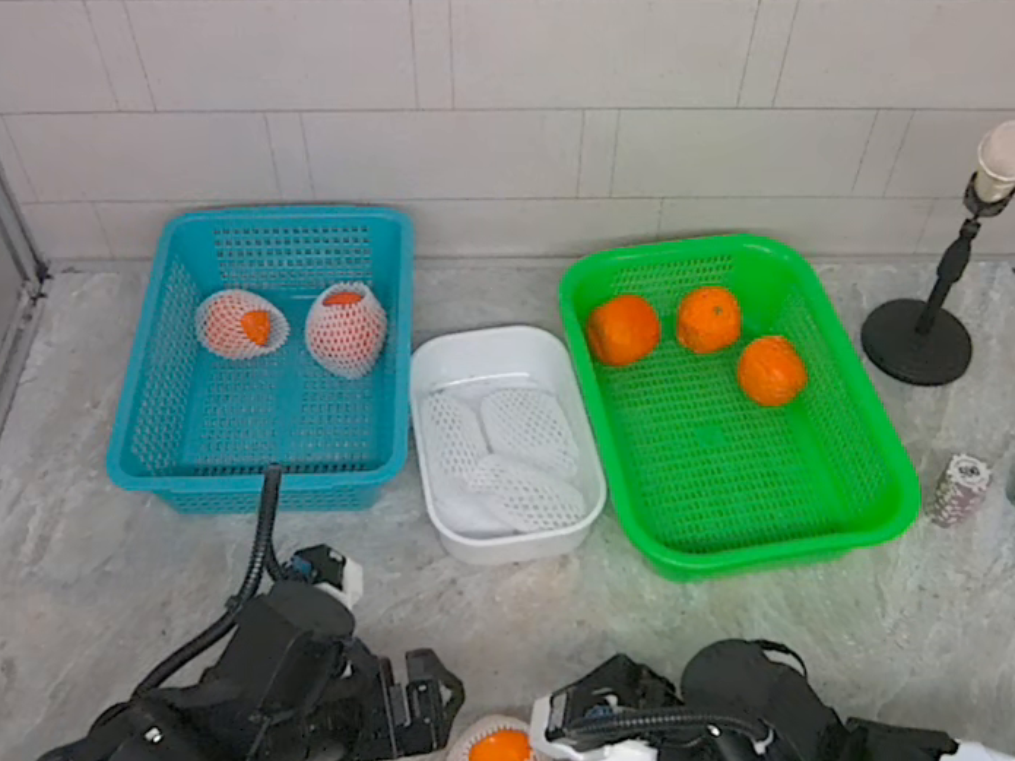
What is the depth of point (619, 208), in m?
1.209
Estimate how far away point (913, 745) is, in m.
0.607
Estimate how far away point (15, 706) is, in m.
0.892
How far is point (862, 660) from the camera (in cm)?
92.6
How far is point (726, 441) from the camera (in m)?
1.064
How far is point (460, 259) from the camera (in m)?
1.239
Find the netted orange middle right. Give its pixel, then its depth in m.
(709, 319), 1.096 m
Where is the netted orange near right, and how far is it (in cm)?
(624, 329), 108.1 cm
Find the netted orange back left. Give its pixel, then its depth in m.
(241, 314), 1.076 m
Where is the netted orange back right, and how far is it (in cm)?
(345, 324), 106.5 cm
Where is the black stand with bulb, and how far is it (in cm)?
(925, 342), 113.4 cm
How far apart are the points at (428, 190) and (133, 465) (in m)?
0.440
